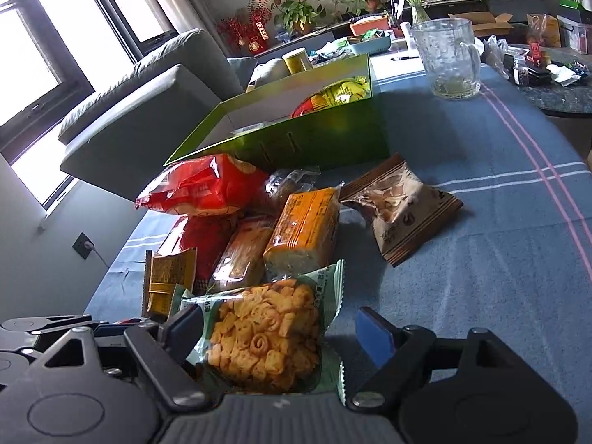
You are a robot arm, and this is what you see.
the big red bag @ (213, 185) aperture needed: 5.6 cm
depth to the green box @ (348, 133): 28.3 cm
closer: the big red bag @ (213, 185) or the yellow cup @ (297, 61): The big red bag
